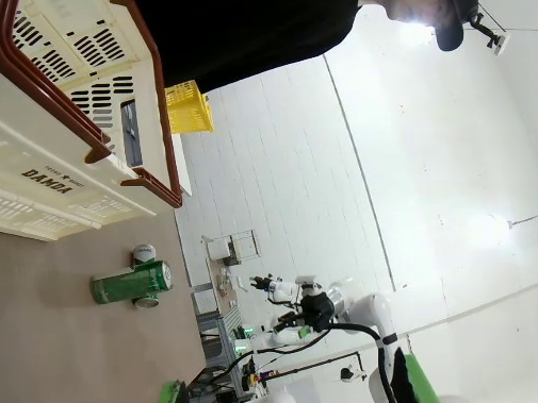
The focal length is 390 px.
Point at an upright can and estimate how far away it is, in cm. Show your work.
Position in the image: (130, 284)
Edge pixels: (127, 271), (135, 298)
Size in pixels = sqrt((135 - 127)**2 + (298 - 271)**2) = 28 px
Actual size ~ 4.5 cm
Depth = focal length * actual size / size in pixels = 390 * 4.5 / 28 = 62.7 cm
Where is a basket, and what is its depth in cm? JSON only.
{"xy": [34, 135], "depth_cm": 20.1}
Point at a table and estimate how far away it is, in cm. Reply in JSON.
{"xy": [23, 380], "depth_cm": 34.3}
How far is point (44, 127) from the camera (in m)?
0.197
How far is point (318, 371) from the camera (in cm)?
394.9
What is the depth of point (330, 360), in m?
3.815
